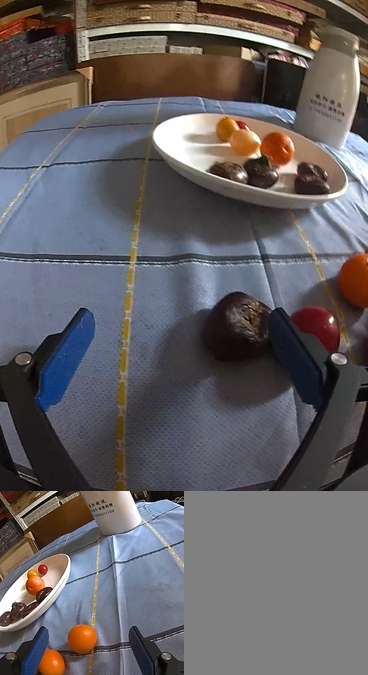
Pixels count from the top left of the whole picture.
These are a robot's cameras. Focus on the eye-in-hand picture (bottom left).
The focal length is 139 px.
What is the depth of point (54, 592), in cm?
23.9
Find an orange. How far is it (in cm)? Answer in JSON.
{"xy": [82, 638], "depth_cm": 15.4}
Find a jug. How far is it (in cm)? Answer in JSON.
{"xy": [109, 495], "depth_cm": 29.6}
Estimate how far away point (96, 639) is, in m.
0.16
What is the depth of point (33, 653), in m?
0.08
